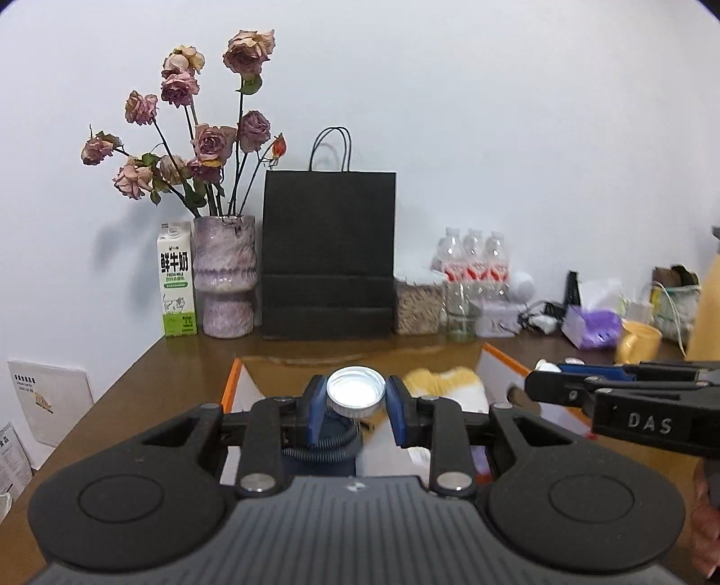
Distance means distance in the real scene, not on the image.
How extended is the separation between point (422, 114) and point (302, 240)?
1.390 feet

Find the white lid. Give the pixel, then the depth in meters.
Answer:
[357, 390], 0.147 meters

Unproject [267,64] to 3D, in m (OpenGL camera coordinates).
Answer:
(-0.209, 0.553, -0.625)

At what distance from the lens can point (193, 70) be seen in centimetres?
44.2

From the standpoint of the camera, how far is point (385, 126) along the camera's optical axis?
2.296ft

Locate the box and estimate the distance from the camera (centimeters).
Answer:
(504, 367), 40.3 centimeters

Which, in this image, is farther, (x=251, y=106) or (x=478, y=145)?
(x=478, y=145)

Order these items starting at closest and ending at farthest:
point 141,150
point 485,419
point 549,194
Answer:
point 485,419 < point 141,150 < point 549,194

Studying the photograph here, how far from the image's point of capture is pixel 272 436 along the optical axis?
79 millimetres

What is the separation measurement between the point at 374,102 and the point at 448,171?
242 millimetres

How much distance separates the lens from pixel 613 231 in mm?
840

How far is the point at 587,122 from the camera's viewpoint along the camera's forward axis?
74.5 centimetres

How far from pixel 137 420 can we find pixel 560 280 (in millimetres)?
1036

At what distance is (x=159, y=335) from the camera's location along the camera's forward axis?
74.2 centimetres

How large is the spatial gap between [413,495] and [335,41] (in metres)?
0.874

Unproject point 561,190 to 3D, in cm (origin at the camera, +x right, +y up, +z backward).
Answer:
(57.8, 31.4, -78.8)

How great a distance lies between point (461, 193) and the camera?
760mm

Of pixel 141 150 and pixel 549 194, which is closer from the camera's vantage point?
pixel 141 150

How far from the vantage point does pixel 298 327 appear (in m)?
0.661

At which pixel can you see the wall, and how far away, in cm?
[495, 113], 71.8 cm
